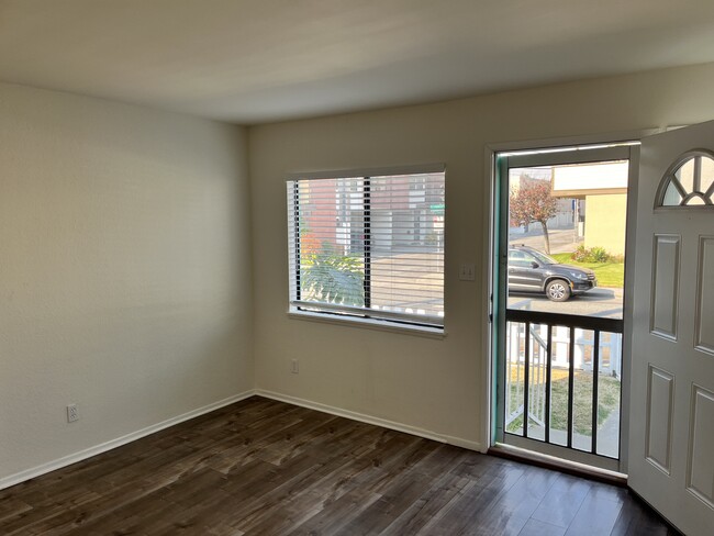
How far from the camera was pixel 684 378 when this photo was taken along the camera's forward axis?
2.54 m

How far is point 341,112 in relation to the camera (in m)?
3.89

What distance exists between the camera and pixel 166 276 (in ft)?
12.9

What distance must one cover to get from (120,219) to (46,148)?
0.63 m

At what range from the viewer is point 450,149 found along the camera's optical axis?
3516 mm

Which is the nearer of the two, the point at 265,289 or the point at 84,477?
the point at 84,477

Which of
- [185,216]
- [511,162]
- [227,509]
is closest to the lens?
[227,509]

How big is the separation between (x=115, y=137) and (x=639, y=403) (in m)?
3.68

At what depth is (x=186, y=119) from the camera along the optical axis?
399 centimetres

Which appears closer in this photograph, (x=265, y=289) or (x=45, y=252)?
(x=45, y=252)

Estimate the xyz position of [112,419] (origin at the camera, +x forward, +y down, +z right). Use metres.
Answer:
(3.62, 1.06, -1.72)

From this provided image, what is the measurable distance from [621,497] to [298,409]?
247 cm

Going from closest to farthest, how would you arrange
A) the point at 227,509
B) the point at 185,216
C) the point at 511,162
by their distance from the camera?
the point at 227,509 → the point at 511,162 → the point at 185,216

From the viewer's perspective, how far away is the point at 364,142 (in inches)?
153

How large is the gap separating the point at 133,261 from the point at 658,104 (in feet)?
11.4

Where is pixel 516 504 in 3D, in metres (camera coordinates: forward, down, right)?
(2.86, 1.31, 0.89)

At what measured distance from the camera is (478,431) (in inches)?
139

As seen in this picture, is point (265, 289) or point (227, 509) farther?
point (265, 289)

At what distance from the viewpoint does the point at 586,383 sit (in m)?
3.31

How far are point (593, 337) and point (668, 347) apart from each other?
57cm

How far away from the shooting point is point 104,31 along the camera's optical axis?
7.13 ft

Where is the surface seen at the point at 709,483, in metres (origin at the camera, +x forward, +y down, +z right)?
(2.39, 1.00, 1.63)

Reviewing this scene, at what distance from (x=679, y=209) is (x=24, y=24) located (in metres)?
3.05
